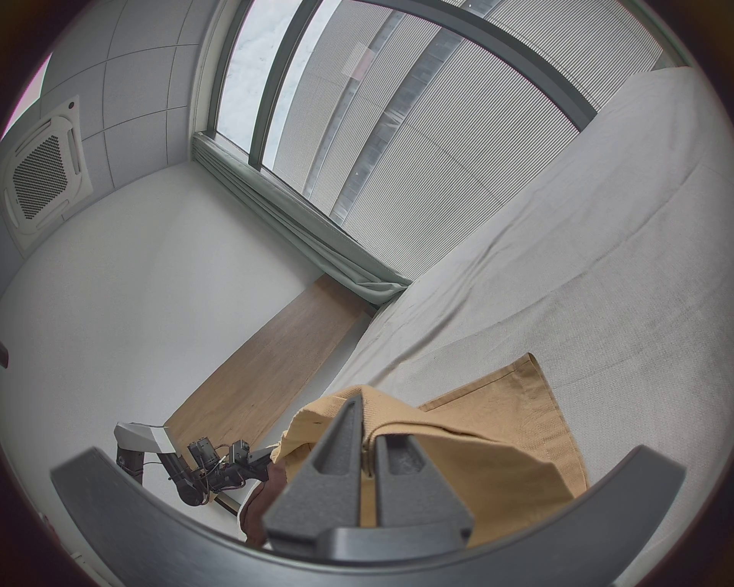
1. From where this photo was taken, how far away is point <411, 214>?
It's roughly 1003 millimetres from the lens.
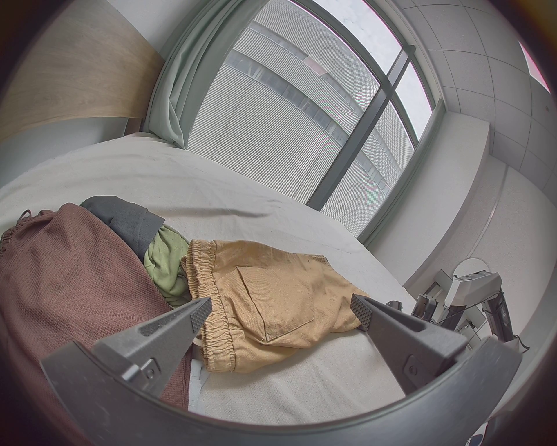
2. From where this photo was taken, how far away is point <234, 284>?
It's roughly 196 millimetres from the lens.
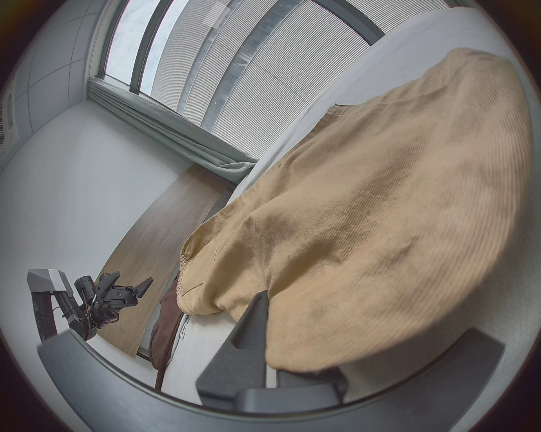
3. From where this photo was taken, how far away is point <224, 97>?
It's roughly 873 millimetres from the lens.
